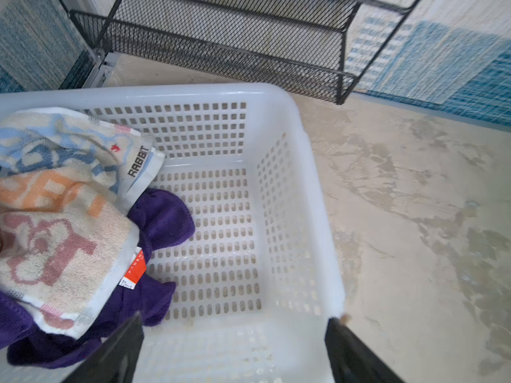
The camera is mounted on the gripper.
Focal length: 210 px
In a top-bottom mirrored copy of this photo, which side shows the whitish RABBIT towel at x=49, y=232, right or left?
left
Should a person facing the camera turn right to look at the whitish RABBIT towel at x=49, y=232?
yes
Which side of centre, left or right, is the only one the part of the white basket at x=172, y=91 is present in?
left
